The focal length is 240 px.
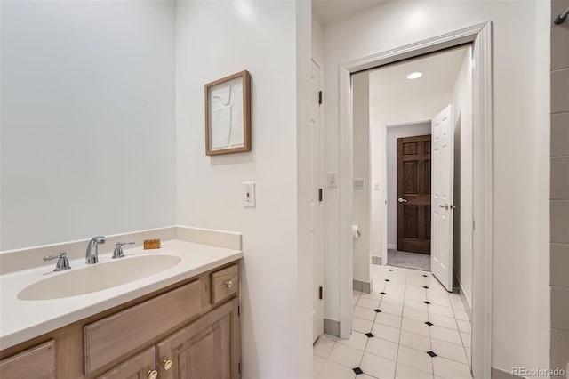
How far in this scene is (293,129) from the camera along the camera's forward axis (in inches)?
42.9

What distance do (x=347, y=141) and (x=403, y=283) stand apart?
2.09 m

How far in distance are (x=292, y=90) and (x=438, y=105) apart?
3214mm

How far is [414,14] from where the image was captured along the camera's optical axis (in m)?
1.62

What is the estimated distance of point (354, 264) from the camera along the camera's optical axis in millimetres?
2721

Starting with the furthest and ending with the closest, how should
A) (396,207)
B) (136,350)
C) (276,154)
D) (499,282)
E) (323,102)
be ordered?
(396,207) → (323,102) → (499,282) → (276,154) → (136,350)

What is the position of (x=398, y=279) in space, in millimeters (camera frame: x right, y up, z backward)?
(1444, -1140, -3033)

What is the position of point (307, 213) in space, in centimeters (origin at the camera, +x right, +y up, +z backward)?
(11, -11, -116)

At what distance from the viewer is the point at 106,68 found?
4.09ft

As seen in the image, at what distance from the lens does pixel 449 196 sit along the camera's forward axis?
8.79ft

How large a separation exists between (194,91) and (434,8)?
1.64 metres

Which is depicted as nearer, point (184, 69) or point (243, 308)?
point (243, 308)

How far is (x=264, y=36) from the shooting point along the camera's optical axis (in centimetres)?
117

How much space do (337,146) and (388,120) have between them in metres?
2.35

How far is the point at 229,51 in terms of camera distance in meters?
1.29

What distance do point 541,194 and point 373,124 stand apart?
2.84 meters

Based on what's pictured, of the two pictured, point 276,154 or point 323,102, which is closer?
point 276,154

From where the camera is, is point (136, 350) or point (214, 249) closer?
point (136, 350)

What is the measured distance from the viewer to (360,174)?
2.75m

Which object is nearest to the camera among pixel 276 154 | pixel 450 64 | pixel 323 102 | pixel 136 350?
pixel 136 350

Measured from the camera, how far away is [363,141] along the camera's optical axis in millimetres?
2719

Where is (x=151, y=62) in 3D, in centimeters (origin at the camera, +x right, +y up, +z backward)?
(-80, 76, -144)

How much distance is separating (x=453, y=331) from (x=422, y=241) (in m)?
2.43
